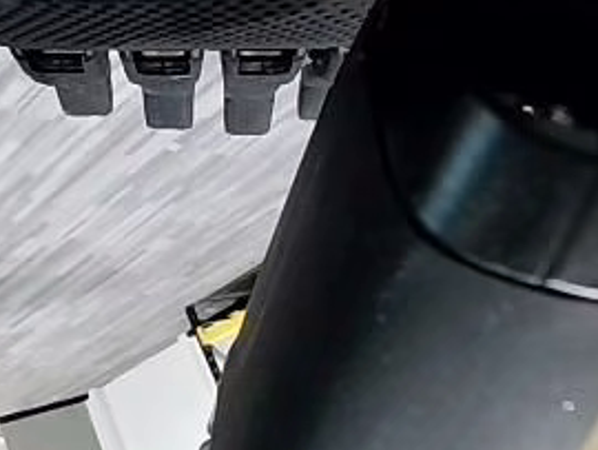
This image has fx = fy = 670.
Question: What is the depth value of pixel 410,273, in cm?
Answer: Approximately 6.4 cm

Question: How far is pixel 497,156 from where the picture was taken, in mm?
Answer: Approximately 60 mm

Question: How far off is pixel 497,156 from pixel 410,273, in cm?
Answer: Approximately 1.3 cm

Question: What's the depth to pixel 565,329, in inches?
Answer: Approximately 2.6 in

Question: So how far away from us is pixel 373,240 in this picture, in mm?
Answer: Approximately 65 mm

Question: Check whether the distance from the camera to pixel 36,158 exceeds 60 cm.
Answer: Yep

